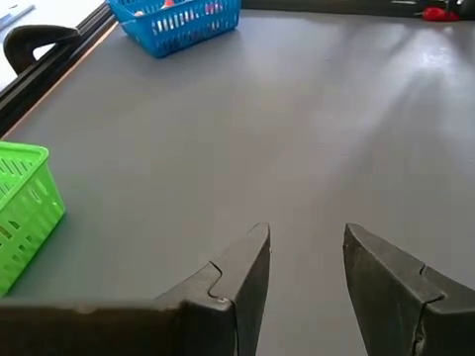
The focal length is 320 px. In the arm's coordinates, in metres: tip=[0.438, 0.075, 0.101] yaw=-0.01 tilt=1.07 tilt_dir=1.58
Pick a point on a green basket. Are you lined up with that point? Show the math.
Green basket: pixel (12, 204)
Going straight down, the gripper lands at: (302, 332)
Offset right in the picture ≈ -0.172 m
Offset up in the picture ≈ 0.056 m
Picture right, in the arm's axes = (cos(yaw), sin(yaw)) = (cos(-0.01), sin(-0.01)) = (1.000, -0.010)
Picture up, in the arm's axes = (-sin(yaw), cos(yaw)) = (0.010, 1.000)
Move = offset right · picture right + offset up · picture up = -0.172 · (1.000, -0.010) + 0.056 · (0.010, 1.000) = (-0.171, 0.058) m
Goal = tip + move = (0.438, 0.075) + (-0.171, 0.058) = (0.267, 0.133) m
Length of the move = √((-0.171)² + 0.058²) = 0.181 m
Lined up (within 0.02 m)? 0.181 ≥ 0.02, so no
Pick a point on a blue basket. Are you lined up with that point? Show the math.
Blue basket: pixel (176, 26)
Going straight down, the gripper lands at: (302, 332)
Offset right in the picture ≈ -0.135 m
Offset up in the picture ≈ 0.328 m
Picture right, in the arm's axes = (cos(yaw), sin(yaw)) = (cos(-0.01), sin(-0.01)) = (1.000, -0.010)
Picture up, in the arm's axes = (-sin(yaw), cos(yaw)) = (0.010, 1.000)
Move = offset right · picture right + offset up · picture up = -0.135 · (1.000, -0.010) + 0.328 · (0.010, 1.000) = (-0.132, 0.329) m
Goal = tip + move = (0.438, 0.075) + (-0.132, 0.329) = (0.306, 0.404) m
Length of the move = √((-0.132)² + 0.329²) = 0.354 m
Lined up (within 0.02 m)? 0.354 ≥ 0.02, so no
